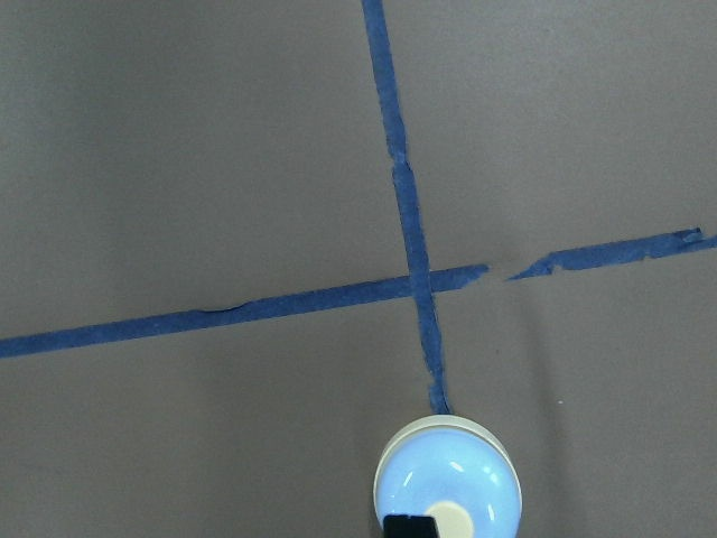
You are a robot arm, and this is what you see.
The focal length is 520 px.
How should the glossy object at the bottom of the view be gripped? Gently, around its rim
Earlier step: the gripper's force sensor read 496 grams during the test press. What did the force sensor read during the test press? 496 grams
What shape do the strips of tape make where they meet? A cross
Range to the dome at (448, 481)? ~20.2 cm
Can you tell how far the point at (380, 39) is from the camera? ~25.3 cm
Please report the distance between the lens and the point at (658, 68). ~23.5 cm
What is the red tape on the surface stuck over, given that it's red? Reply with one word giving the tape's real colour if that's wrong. Blue
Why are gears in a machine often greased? Grease reduces friction and wear between the gear teeth.
